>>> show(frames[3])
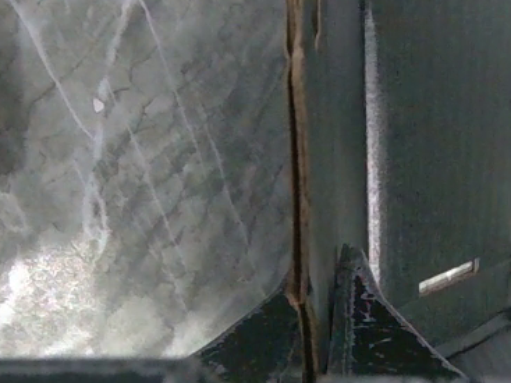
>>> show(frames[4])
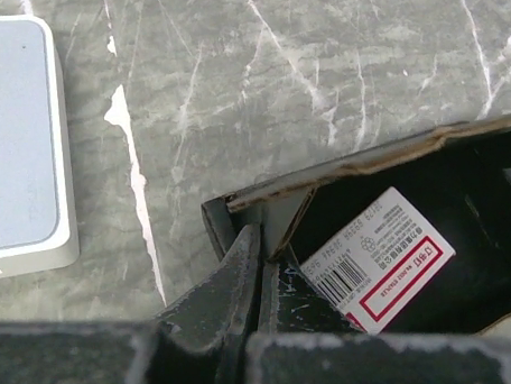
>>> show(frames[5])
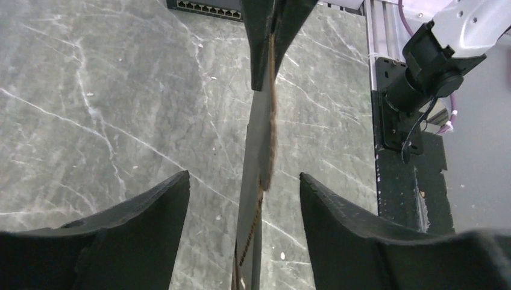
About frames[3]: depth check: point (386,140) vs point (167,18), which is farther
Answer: Point (386,140) is the more distant one.
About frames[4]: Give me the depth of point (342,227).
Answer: I'd say 20.3 centimetres.
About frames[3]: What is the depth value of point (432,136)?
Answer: I'd say 20.0 centimetres.
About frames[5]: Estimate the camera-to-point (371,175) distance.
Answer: About 40.0 centimetres from the camera.
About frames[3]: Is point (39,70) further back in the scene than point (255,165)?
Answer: Nope.
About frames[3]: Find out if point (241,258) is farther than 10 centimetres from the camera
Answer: Yep.
